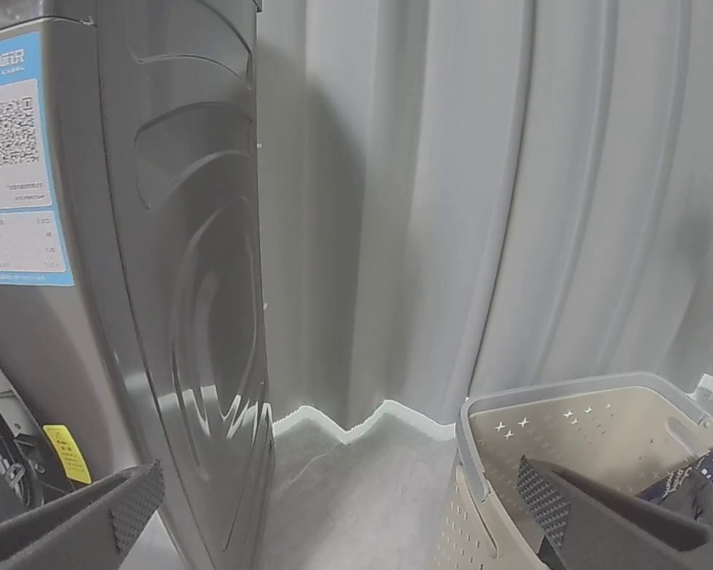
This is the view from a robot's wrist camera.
Seen from the camera, the spot at column 260, row 480 lies at a depth of 568 millimeters.
Seen from the camera, the spot at column 353, row 246 lies at a depth of 663 millimeters.
Seen from the camera, the spot at column 259, row 363 lies at a depth of 554 millimeters.
Seen from the camera, the spot at column 124, row 445 lies at a depth of 188 millimeters.
Seen from the camera, the spot at column 150, row 403 lies at a depth of 201 millimeters.
Seen from the camera, the spot at column 202, row 257 lies at a depth of 290 millimeters.
The distance from the camera to the spot at column 432, row 17 is 575 millimeters.
Measured in 3D, the distance from the spot at column 150, row 403 to the spot at column 432, row 17 is 705 millimeters.
